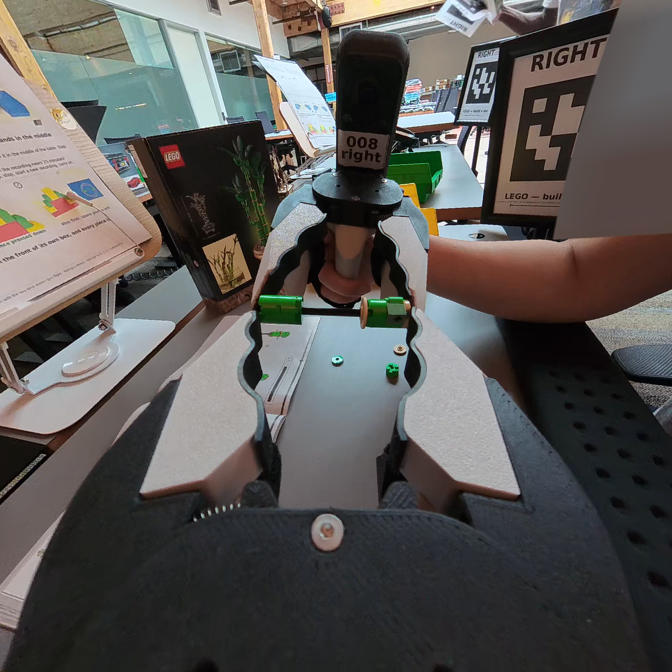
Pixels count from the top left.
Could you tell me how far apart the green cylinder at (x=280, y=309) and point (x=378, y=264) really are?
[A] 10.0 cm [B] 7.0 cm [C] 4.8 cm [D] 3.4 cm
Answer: A
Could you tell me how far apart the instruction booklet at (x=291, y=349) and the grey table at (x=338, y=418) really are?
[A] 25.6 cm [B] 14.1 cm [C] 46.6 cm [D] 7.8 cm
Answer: B
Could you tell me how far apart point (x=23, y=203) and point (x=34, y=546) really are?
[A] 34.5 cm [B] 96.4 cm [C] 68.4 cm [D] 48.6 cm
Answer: A
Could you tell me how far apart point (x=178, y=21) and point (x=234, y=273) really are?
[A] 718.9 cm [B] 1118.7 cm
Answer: A
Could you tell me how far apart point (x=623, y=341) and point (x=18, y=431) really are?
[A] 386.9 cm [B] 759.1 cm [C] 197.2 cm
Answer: C
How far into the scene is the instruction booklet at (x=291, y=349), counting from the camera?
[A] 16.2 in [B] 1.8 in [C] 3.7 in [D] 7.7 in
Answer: A
